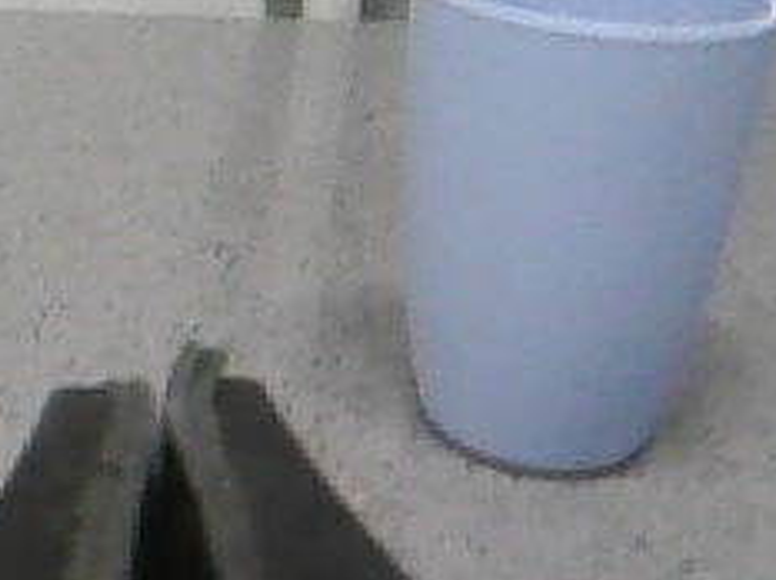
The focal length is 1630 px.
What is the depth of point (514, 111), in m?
0.333
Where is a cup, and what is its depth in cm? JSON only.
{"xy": [584, 68], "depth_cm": 32.3}
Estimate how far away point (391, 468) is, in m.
0.368
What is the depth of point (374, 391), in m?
0.400
